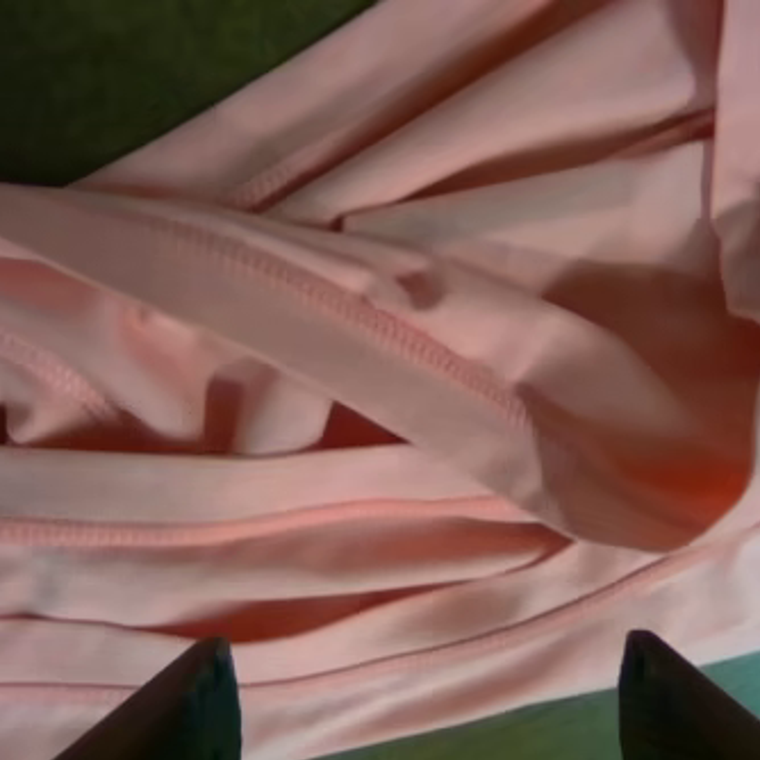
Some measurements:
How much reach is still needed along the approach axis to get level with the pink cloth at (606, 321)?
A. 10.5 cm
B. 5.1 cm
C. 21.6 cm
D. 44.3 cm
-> A
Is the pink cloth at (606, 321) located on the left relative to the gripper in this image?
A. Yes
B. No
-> B
